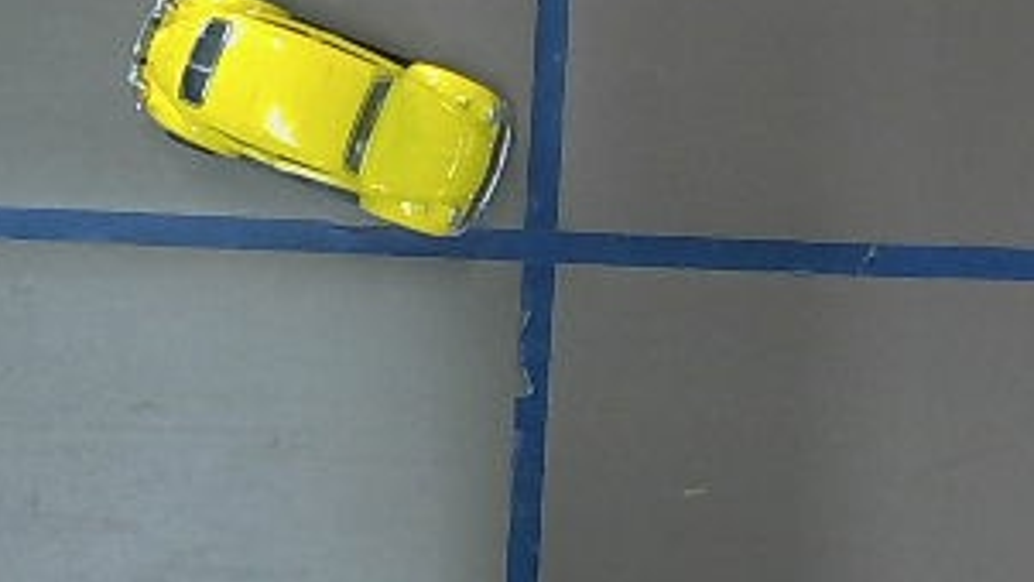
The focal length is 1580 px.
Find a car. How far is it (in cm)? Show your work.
Location: (248, 83)
Opposite edges: (138, 38), (499, 176)
Size in the image = √((499 - 138)² + (176 - 38)²) = 386 px
True size ≈ 11.5 cm
Depth = focal length · true size / size in the image = 1580 · 11.5 / 386 = 47.1 cm
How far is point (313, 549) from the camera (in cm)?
49.4
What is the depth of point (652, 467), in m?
0.49
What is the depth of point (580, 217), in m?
0.49
